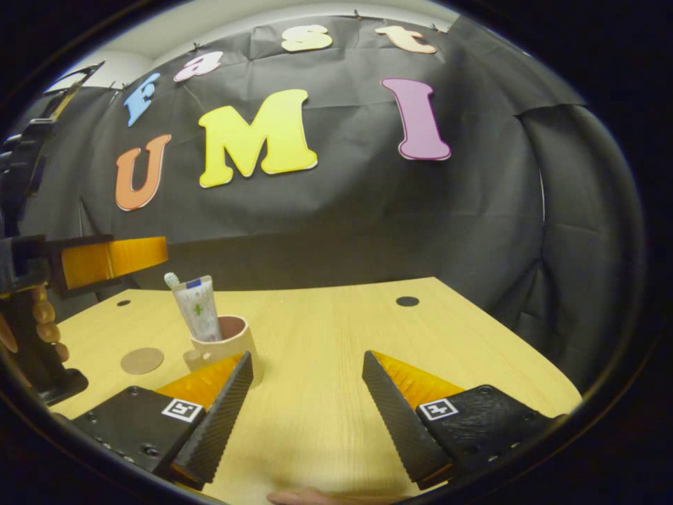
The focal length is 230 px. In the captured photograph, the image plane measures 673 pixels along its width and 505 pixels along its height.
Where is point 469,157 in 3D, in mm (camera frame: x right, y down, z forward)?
(386, -303, 502)

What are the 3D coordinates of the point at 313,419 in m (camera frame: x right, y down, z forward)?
(-0.018, 0.208, 0.182)

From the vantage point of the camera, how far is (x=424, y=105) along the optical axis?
0.46 m

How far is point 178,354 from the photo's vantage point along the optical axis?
0.28 m

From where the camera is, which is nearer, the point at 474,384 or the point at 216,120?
the point at 474,384

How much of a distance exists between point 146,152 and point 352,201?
749 millimetres

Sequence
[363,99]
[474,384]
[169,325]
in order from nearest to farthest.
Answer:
1. [474,384]
2. [169,325]
3. [363,99]

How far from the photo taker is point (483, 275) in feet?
1.92

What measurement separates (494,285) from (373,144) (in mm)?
597

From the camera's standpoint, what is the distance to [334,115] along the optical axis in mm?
502

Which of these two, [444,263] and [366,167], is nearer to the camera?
[366,167]

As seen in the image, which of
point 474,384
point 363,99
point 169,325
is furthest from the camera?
point 363,99

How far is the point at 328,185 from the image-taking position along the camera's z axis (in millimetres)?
540

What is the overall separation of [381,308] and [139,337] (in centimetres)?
53.0

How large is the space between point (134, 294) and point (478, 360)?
96.7 centimetres

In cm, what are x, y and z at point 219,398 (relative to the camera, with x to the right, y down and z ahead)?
(-5.2, 7.8, 7.3)

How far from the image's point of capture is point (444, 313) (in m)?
0.41

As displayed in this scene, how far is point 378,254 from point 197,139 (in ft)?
2.21

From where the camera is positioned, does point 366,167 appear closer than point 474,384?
No

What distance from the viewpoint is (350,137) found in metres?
0.51

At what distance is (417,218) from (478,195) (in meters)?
0.21

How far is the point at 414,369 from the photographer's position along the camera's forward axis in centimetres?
11.0

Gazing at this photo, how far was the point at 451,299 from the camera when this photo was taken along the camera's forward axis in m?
0.46
